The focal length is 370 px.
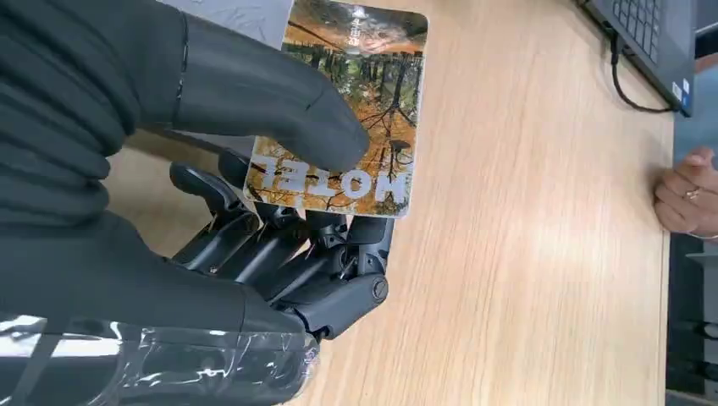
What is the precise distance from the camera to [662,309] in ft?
1.39
